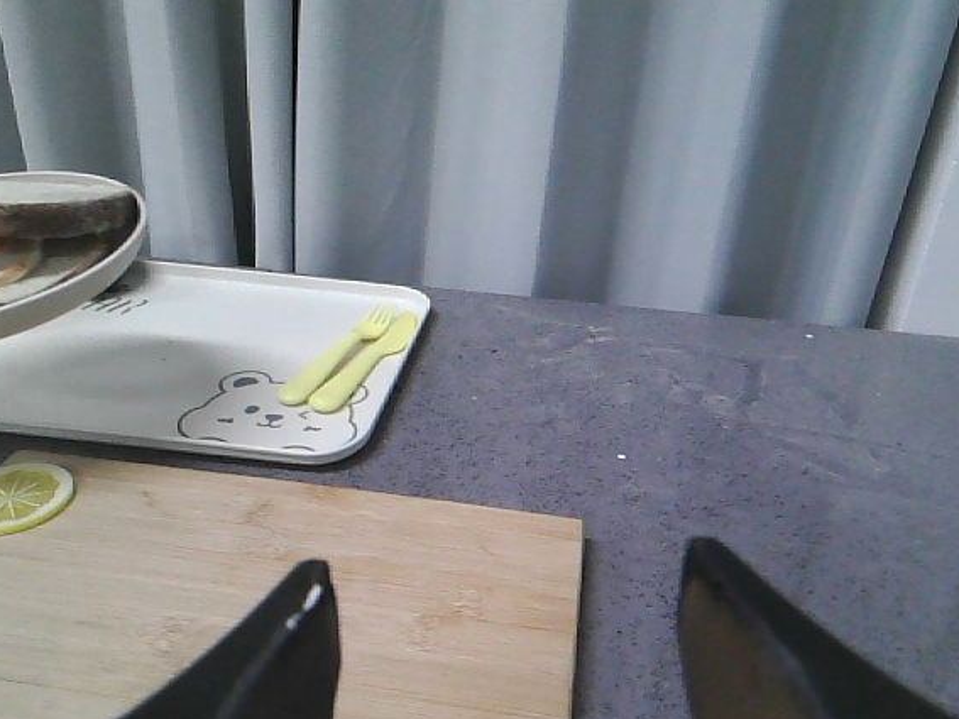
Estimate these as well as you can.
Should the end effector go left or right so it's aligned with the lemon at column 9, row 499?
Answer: left
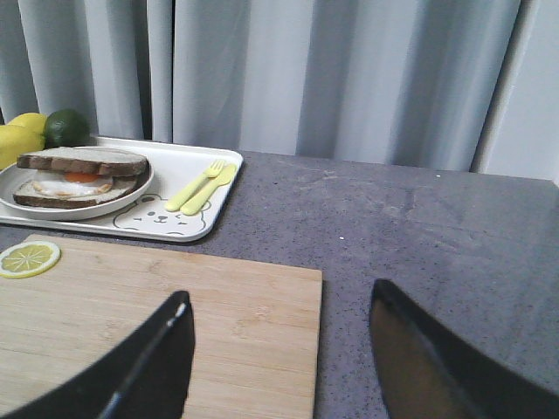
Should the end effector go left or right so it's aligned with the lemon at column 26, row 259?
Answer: left
